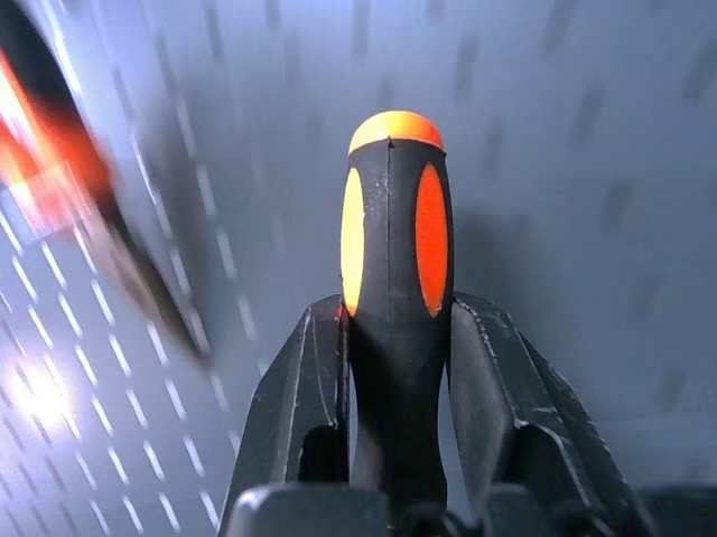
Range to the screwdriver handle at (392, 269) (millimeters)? I'd say 83 millimeters.
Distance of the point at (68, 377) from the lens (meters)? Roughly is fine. The point at (68, 377) sits about 0.18 meters away.
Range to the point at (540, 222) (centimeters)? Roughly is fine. I'd say 12 centimeters.
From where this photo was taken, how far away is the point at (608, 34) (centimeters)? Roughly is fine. Roughly 11 centimeters.
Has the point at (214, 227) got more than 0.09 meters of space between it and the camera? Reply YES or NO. YES.
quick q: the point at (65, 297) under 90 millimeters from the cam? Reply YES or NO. NO.
